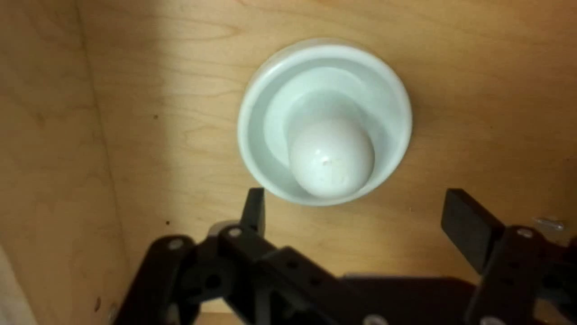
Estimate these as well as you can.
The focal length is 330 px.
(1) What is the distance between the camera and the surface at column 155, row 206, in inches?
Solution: 9.3 in.
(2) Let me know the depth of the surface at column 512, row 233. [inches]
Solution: 4.6 in.
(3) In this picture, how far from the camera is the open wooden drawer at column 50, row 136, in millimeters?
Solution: 153 mm.
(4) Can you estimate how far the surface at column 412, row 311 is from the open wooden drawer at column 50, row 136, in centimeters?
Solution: 16.6 cm.
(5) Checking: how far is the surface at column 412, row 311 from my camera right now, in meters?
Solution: 0.083 m.
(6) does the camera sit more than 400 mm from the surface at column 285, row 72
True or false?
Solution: False.
